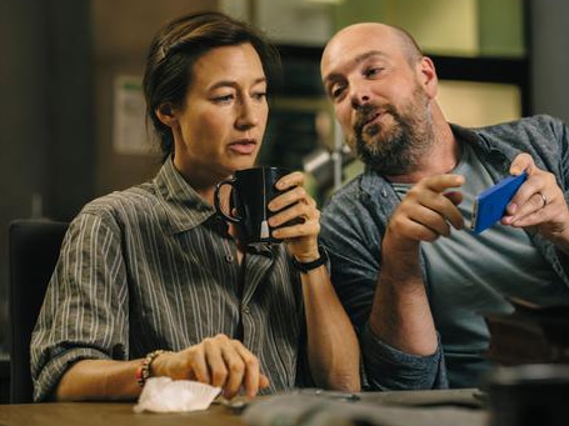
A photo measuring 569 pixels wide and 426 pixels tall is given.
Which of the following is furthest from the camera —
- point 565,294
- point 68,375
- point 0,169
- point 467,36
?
point 467,36

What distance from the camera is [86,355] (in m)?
1.40

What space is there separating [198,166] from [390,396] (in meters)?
0.63

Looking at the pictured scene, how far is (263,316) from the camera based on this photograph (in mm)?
1588

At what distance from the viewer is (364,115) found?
2.09 meters

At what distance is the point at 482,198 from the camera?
1328 mm

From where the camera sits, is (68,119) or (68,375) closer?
(68,375)

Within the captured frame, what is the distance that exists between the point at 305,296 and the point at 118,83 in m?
2.69

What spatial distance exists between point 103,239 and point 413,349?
1.60 feet

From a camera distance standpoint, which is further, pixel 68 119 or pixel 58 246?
pixel 68 119

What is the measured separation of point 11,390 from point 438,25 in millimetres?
3860

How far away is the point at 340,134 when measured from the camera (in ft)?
7.67

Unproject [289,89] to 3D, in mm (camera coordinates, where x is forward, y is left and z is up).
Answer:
(4708, -21, 512)

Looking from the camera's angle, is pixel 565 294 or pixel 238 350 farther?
pixel 565 294

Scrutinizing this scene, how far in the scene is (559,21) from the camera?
206 inches

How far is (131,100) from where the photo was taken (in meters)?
4.17

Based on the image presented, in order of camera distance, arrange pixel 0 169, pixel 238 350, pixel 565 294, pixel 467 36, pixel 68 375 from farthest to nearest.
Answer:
1. pixel 467 36
2. pixel 0 169
3. pixel 565 294
4. pixel 68 375
5. pixel 238 350

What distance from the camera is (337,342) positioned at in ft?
5.20

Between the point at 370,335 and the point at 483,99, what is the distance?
3.60 m

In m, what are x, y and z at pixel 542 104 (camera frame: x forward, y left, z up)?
(5.23, -1.19, 0.50)

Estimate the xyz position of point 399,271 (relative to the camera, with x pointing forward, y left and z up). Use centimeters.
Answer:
(166, -17, -9)

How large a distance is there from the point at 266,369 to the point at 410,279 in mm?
265

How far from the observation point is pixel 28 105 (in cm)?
406
